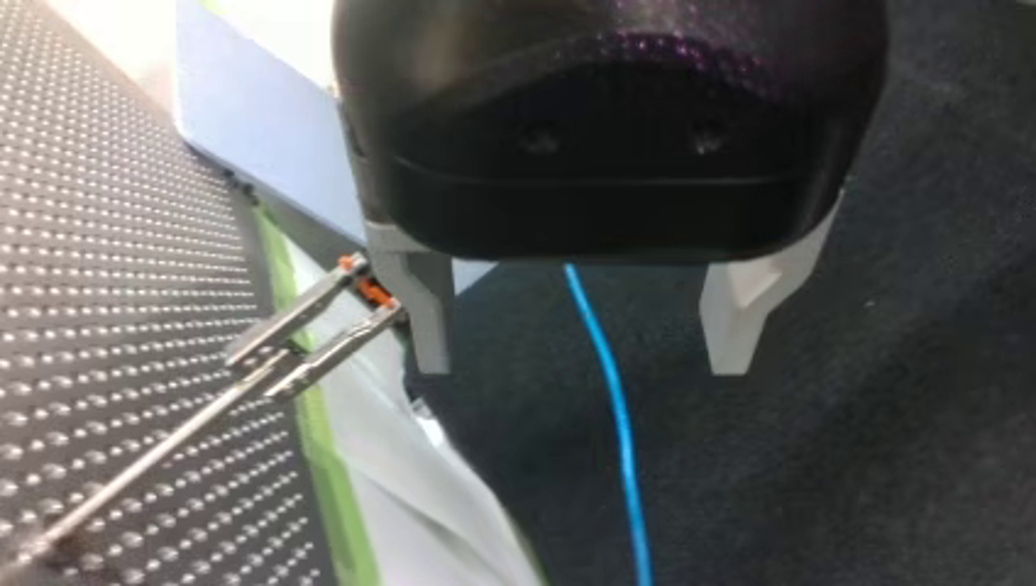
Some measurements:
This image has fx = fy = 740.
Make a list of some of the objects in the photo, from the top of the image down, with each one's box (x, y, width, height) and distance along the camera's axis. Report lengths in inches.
1. light blue panel: [173, 0, 318, 291], 37.6 in
2. green tape: [257, 210, 122, 376], 19.6 in

